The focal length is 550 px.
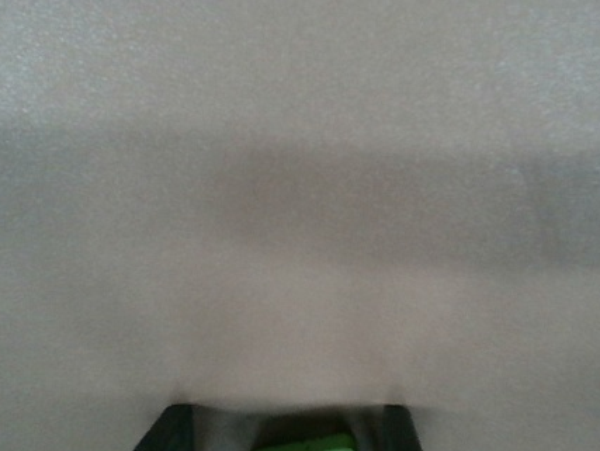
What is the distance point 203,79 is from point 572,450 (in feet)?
0.465

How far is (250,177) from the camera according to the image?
0.137m

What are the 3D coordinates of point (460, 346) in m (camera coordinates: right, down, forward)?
(0.043, 0.033, 0.144)

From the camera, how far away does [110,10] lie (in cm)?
13.1

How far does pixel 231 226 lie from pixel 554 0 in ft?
0.310

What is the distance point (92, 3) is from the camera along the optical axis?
131 millimetres

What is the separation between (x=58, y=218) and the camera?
140 millimetres

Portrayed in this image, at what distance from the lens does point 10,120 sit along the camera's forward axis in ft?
0.447

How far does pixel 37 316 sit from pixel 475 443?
0.409 ft

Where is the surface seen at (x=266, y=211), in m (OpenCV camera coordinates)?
(-0.008, -0.003, 0.138)

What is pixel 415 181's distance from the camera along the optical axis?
13.6 cm

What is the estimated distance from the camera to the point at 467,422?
14.8cm

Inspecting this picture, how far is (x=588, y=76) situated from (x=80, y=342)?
5.74 inches

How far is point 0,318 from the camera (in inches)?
5.73

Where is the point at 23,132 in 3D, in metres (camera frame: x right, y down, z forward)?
(-0.068, -0.023, 0.137)

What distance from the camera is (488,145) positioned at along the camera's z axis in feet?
0.439

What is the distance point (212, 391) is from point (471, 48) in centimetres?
11.0
